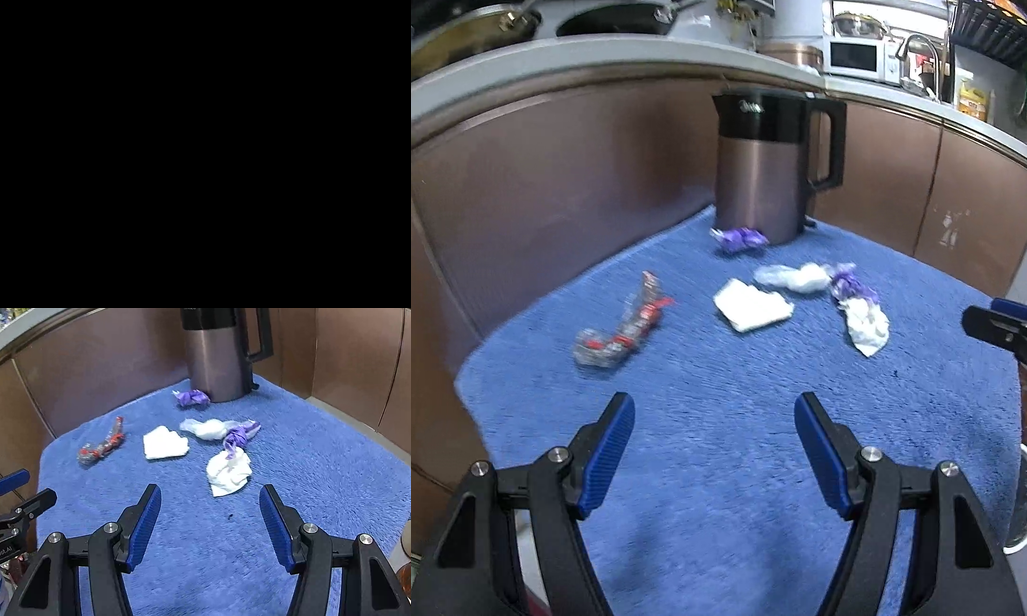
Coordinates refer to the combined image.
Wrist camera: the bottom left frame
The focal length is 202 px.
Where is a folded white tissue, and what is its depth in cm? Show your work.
Location: (165, 446)
Opposite edges: (143, 444), (187, 439)
Span in pixels = sqrt((187 - 143)^2 + (444 - 439)^2) = 44 px
Physical span ≈ 7.8 cm
Depth = focal length * physical span / span in pixels = 202 * 7.8 / 44 = 35.8 cm
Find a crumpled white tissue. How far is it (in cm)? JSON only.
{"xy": [229, 472], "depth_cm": 26.2}
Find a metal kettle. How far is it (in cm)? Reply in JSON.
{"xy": [222, 345], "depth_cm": 36.3}
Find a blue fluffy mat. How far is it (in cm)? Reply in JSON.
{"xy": [304, 475], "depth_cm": 25.9}
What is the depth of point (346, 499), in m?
0.214
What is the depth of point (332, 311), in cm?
67.1
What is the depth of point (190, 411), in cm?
42.3
